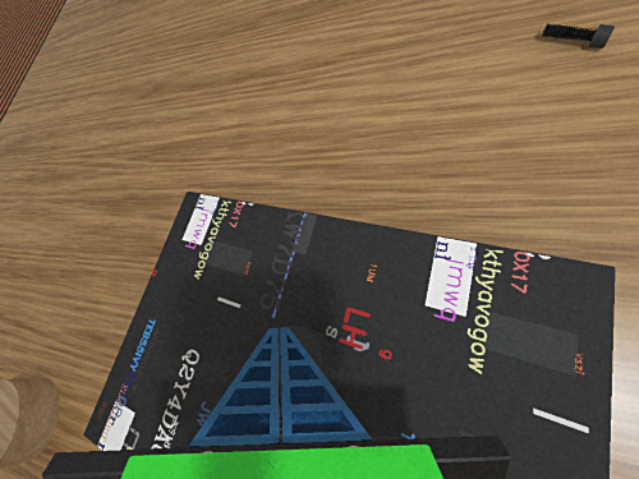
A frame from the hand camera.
In the tool frame, what is the left/right and up/down move toward the bolt at <579, 33>?

right: 7.2 inches / up: 5.1 inches

From what the wrist cam shows, up or down to be dead-on the book at <394, 351>?

down

What's the left-right and up-down distance between where the gripper is pointing and the cylinder at <9, 424>?

left: 7.2 inches / down: 4.6 inches

